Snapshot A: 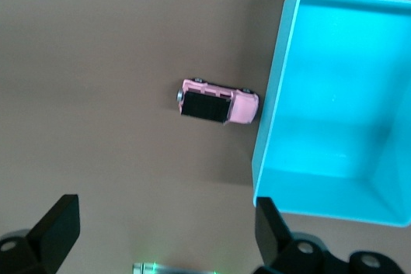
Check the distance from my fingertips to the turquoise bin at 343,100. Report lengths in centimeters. around 37.3 cm
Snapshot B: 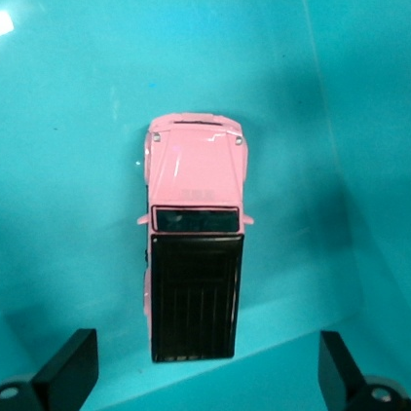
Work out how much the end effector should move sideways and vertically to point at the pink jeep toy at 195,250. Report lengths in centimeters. 0.8 cm left and 3.6 cm up
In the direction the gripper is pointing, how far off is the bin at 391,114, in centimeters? around 0.6 cm
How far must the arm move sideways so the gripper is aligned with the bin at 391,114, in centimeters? 7.6 cm right
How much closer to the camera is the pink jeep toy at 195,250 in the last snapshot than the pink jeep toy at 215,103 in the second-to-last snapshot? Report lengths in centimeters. 23.1 cm
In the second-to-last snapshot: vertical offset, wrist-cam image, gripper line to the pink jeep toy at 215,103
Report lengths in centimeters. 1.7 cm up
